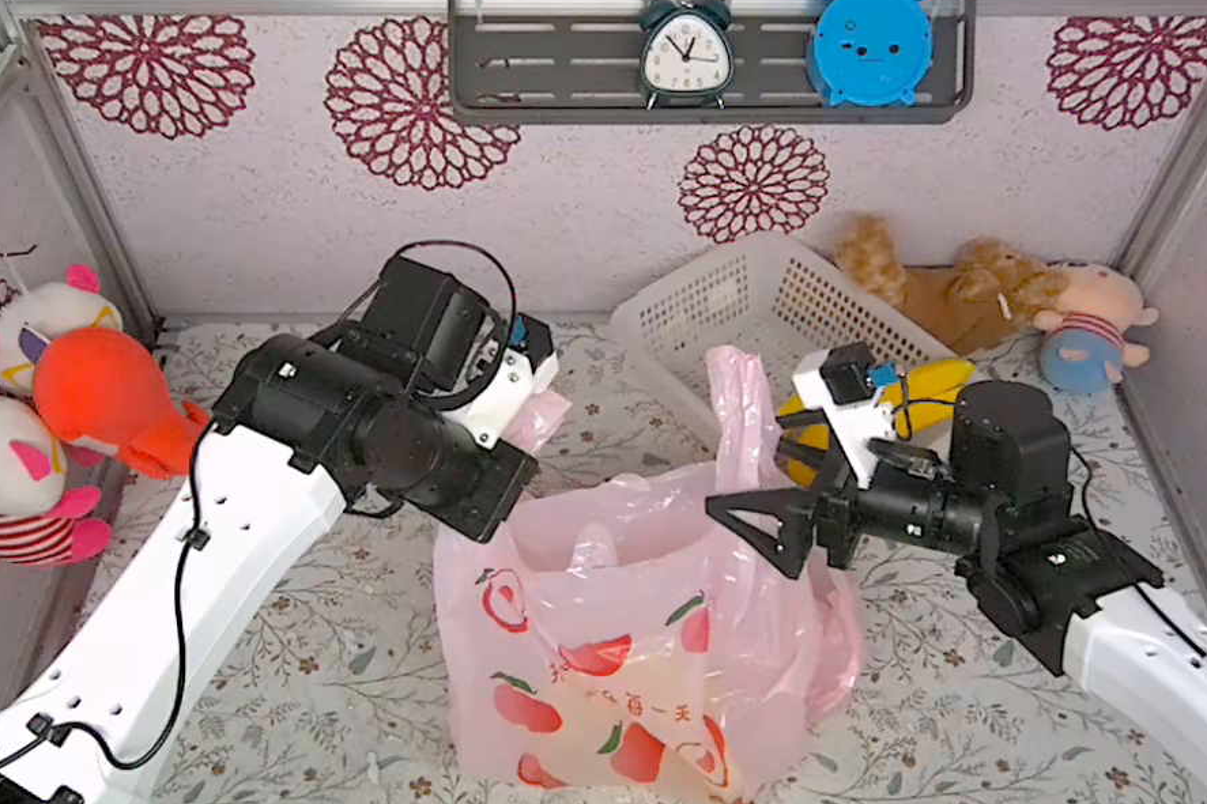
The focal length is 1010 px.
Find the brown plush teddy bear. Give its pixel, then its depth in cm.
(994, 290), 109.3 cm
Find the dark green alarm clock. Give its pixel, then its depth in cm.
(686, 55), 91.8 cm
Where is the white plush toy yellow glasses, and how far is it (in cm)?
(42, 312), 97.2 cm
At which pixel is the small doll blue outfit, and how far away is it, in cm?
(1083, 348), 112.3 cm
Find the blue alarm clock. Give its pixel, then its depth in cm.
(872, 31), 91.5 cm
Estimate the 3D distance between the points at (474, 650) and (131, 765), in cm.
35.9
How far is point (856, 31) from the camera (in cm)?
91.1
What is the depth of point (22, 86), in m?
0.976
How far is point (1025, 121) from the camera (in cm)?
108.3
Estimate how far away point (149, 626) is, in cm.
44.1
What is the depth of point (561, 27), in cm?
95.8
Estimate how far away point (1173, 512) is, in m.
1.121
